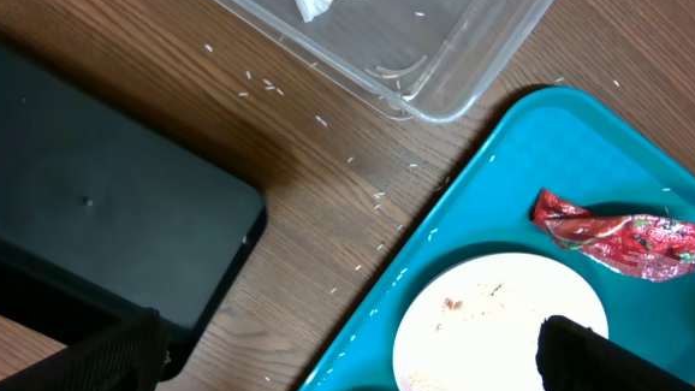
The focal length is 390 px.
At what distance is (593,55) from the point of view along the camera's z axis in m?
0.296

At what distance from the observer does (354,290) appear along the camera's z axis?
343mm

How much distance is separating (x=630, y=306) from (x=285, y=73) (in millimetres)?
364

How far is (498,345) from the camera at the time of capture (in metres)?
0.347

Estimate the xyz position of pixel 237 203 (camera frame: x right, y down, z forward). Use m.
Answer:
(-0.089, 0.007, 0.317)

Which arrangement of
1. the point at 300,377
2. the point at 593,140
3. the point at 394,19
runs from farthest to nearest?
the point at 300,377
the point at 593,140
the point at 394,19

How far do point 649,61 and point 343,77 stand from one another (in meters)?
0.241

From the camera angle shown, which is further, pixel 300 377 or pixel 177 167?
pixel 300 377

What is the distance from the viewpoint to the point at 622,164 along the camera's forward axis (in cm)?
31.3

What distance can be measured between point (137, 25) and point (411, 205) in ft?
0.817

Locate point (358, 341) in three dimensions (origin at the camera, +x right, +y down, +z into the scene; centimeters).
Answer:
(1.0, 13.1, 35.2)

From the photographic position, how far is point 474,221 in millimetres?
324

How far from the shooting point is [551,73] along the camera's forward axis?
11.78 inches

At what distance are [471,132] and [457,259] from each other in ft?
0.351

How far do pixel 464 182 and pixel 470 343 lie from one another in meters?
0.147

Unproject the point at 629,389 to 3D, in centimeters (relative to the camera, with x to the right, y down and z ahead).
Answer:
(4.8, 3.3, 6.5)

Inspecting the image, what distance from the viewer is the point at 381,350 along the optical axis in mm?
354

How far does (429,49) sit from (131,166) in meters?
0.247

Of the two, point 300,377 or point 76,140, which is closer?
point 76,140

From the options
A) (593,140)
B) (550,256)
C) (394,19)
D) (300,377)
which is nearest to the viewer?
(394,19)

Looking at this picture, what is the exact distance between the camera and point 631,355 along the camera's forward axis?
71mm

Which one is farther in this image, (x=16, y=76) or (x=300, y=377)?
(x=300, y=377)

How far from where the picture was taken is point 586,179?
31.6cm
